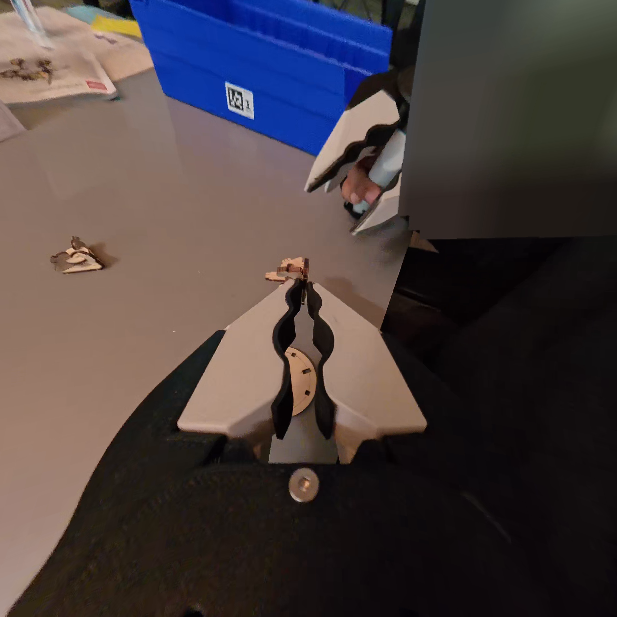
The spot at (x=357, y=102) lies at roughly 6.8 inches from the camera.
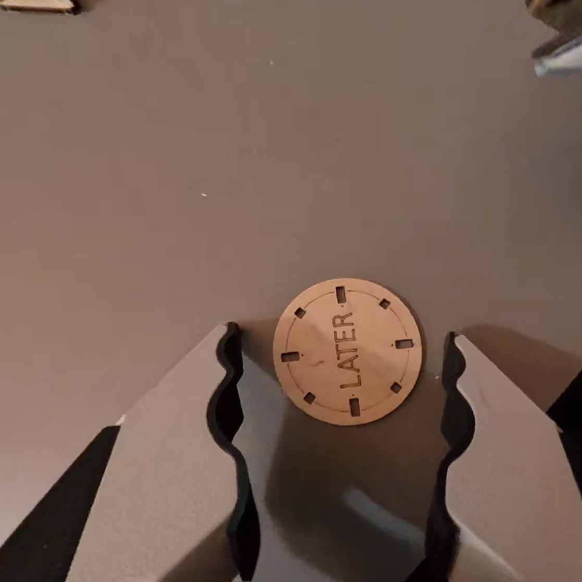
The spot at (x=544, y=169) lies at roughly 6.4 inches from the camera.
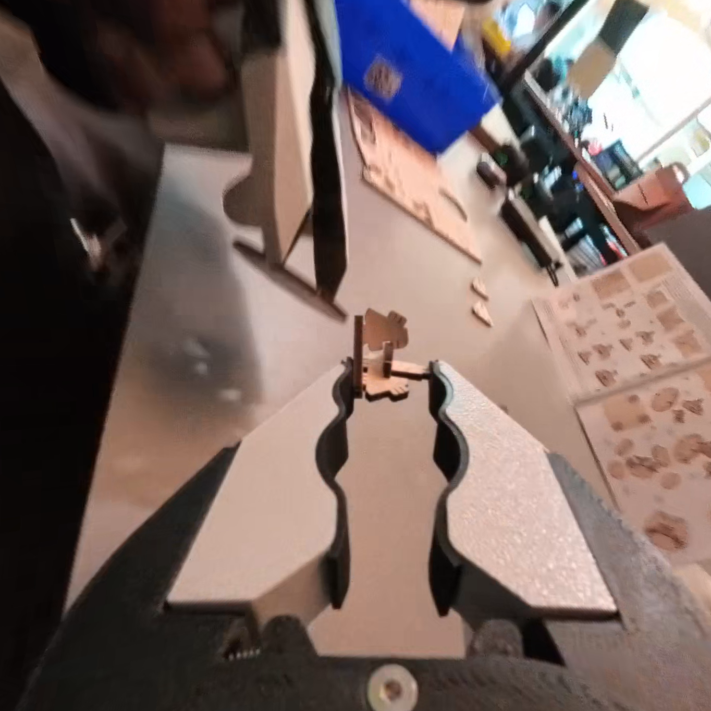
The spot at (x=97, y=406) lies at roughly 6.3 inches from the camera.
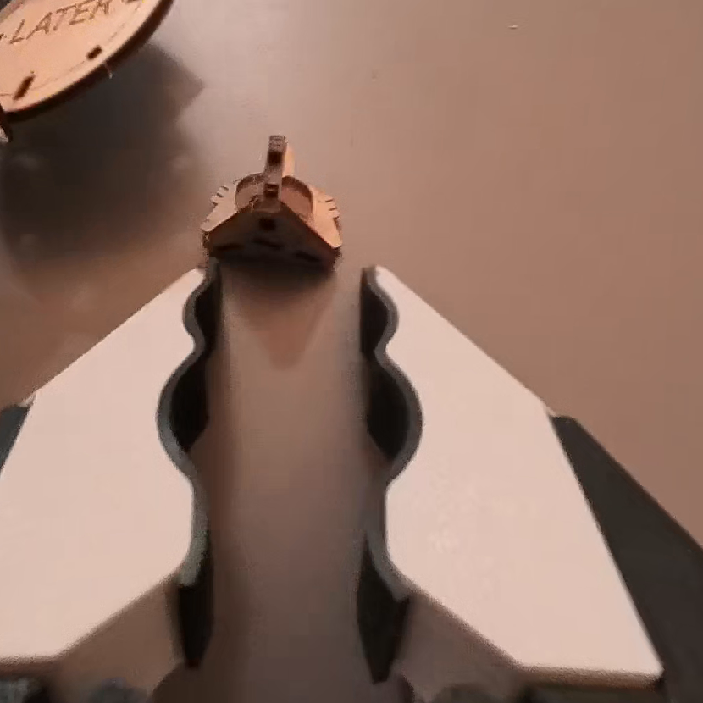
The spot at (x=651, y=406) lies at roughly 6.3 inches from the camera.
